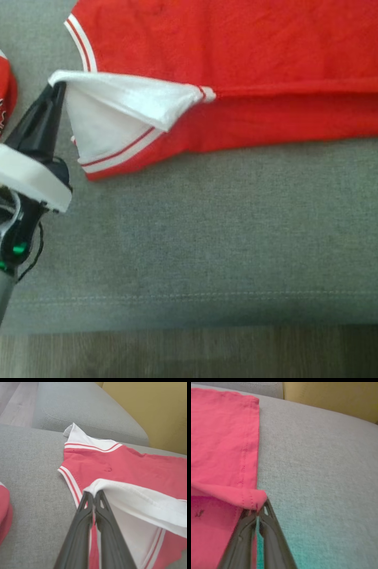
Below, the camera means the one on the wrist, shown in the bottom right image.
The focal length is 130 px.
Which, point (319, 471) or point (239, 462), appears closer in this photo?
point (239, 462)

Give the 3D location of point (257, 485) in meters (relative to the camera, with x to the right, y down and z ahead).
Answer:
(-0.027, 0.010, 0.132)

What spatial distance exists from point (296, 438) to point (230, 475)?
11.8 centimetres

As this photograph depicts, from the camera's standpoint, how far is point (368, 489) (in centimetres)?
18.6

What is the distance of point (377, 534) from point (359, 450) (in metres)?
0.13

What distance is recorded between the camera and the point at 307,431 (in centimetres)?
22.4

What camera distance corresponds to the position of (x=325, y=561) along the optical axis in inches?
4.53

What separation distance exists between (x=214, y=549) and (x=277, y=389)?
19.92 inches

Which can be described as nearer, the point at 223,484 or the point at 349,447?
the point at 223,484

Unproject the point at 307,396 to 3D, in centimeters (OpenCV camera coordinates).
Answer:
(6.3, -22.8, 42.4)

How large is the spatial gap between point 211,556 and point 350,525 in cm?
13.1

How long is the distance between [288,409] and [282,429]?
70mm

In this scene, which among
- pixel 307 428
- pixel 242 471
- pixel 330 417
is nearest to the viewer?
pixel 242 471

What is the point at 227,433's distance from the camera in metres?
0.15

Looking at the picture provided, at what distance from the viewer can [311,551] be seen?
11.5 cm

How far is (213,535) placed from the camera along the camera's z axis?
0.09m

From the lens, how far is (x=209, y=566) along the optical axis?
0.07 m

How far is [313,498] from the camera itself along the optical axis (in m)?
0.15

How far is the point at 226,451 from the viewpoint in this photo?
135mm

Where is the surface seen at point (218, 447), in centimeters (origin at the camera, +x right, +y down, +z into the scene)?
(-7.0, -3.0, 13.5)

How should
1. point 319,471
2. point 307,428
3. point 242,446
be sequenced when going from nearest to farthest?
point 242,446, point 319,471, point 307,428

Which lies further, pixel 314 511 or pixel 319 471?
pixel 319 471

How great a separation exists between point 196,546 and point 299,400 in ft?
1.52
